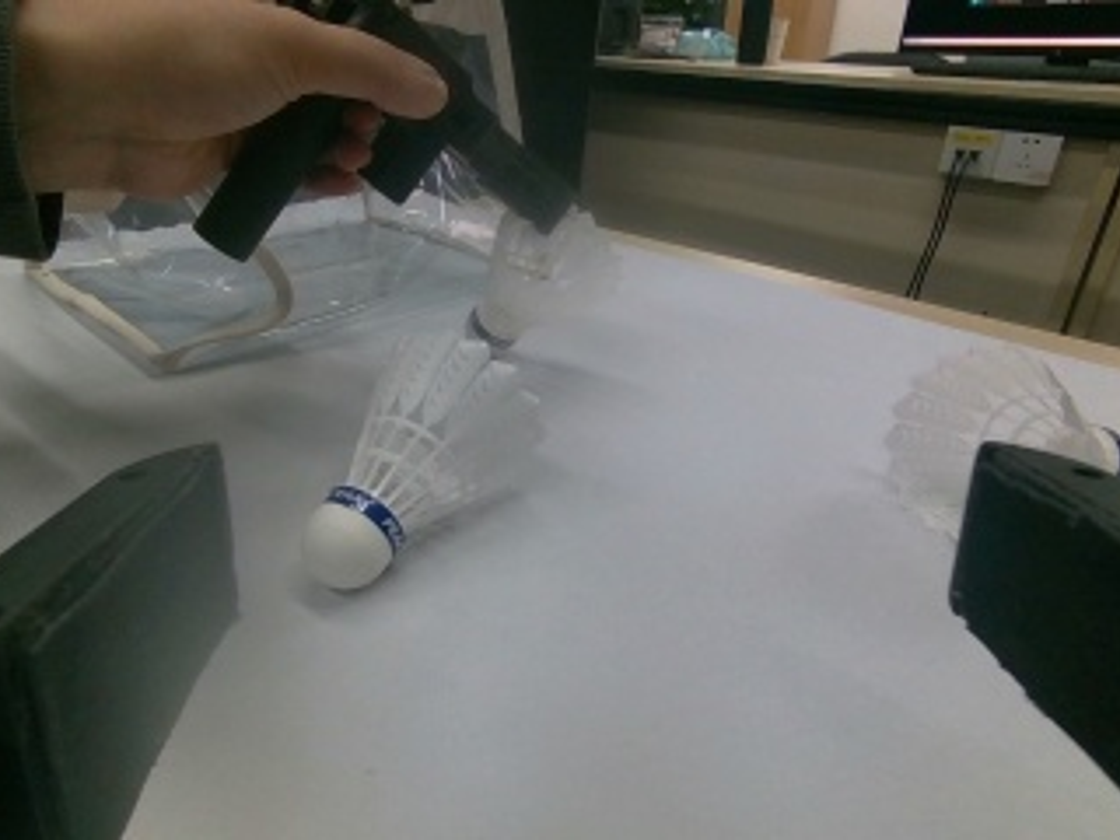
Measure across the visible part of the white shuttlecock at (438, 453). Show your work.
Real size ≈ 7.4 cm
Edges: (380, 571), (489, 352)
Size in the image = √((489 − 380)² + (571 − 352)²) = 245 px
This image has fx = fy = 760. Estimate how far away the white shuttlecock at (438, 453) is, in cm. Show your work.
Distance from the camera = focal length × real size / size in the image = 760 × 7.4 / 245 = 23.0 cm
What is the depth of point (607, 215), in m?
1.898
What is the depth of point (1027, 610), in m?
0.080
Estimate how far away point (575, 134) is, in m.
1.403
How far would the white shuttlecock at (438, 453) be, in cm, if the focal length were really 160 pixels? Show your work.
Distance from the camera = focal length × real size / size in the image = 160 × 7.4 / 245 = 4.8 cm
